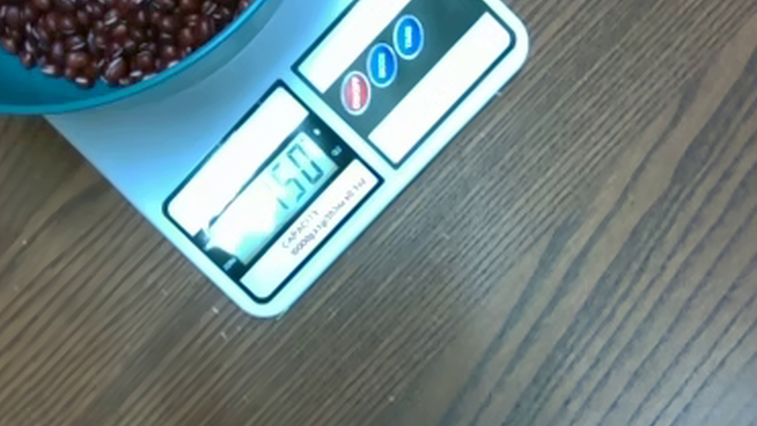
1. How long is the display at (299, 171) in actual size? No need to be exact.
2 in
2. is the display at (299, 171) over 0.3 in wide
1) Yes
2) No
1)
